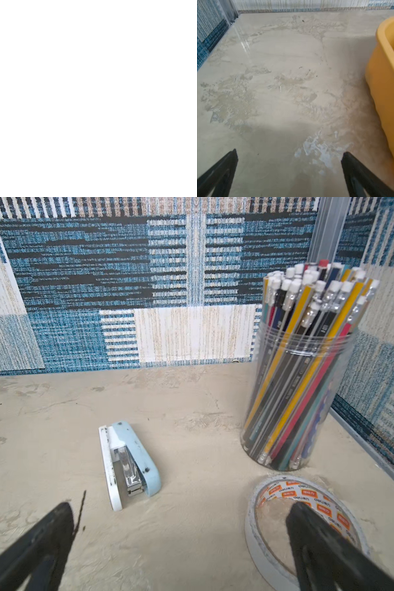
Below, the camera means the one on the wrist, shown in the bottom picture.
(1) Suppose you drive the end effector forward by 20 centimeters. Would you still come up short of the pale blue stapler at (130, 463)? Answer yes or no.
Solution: no
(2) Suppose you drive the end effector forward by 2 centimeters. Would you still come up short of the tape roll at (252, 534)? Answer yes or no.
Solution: yes
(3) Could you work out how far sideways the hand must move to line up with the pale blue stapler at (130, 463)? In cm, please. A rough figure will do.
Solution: left 6
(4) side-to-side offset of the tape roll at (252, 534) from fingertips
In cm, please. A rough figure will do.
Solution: right 6
